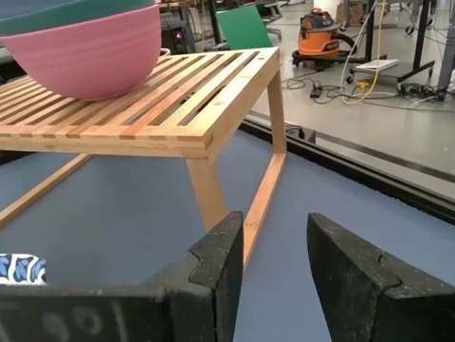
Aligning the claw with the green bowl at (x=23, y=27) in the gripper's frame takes 200 millimetres left and 80 millimetres up.
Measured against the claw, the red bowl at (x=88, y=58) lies left.
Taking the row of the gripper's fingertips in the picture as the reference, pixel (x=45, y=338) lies below it.
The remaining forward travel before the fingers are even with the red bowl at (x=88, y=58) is 188 millimetres.
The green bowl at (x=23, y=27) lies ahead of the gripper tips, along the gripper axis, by 184 millimetres.
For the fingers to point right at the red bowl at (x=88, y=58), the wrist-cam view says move up.
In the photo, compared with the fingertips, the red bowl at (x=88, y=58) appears higher.
